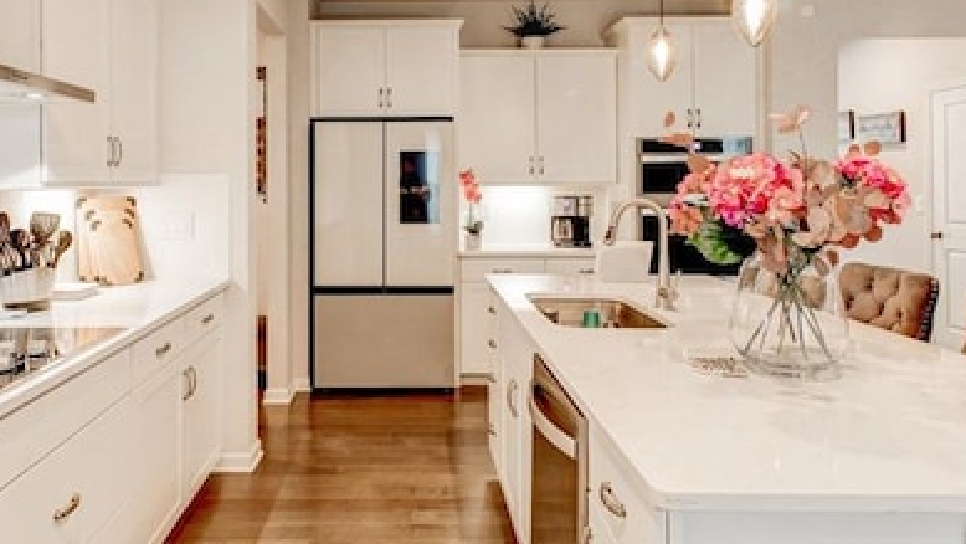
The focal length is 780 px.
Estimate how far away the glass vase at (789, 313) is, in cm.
181.8
